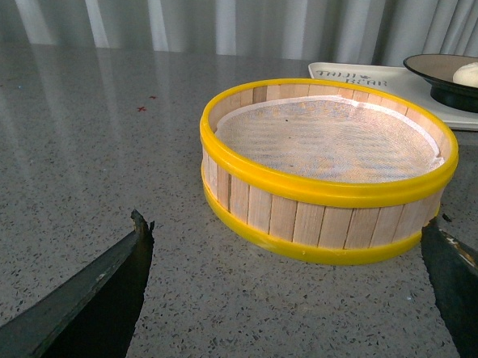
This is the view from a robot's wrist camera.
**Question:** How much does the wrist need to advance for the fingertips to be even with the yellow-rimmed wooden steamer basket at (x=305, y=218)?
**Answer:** 90 mm.

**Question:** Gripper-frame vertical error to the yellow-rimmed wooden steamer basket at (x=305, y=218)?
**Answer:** Down: 65 mm.

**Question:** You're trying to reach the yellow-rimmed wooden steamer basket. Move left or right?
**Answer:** Right.

